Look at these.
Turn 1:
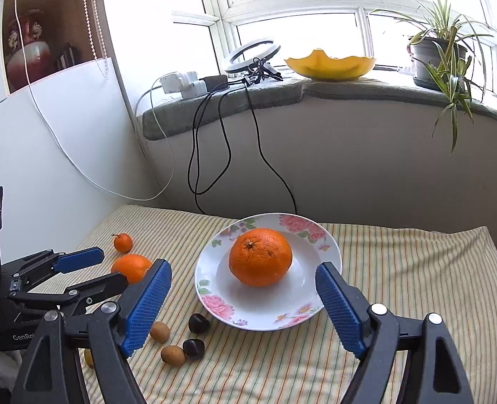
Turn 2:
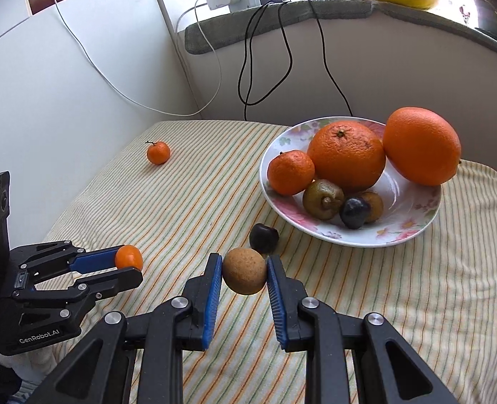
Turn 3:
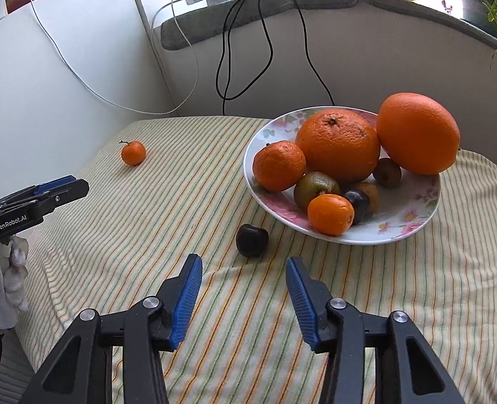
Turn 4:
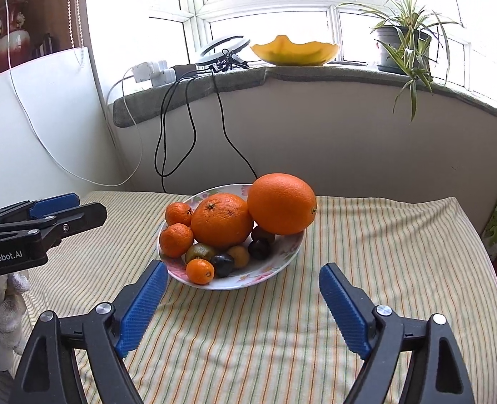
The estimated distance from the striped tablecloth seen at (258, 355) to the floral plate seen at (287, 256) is 0.101 meters.
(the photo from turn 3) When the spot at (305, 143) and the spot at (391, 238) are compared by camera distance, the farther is the spot at (305, 143).
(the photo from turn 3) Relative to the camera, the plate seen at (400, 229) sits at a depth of 0.118 meters.
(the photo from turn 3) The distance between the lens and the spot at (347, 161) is 0.146 meters.
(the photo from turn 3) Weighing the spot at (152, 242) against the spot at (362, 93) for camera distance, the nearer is the spot at (152, 242).
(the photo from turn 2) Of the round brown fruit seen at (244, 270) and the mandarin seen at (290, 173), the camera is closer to the round brown fruit.
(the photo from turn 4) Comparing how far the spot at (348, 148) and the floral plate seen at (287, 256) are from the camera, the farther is the spot at (348, 148).
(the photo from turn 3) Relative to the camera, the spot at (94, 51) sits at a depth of 0.288 meters.
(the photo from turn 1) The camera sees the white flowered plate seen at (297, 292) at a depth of 0.238 meters.
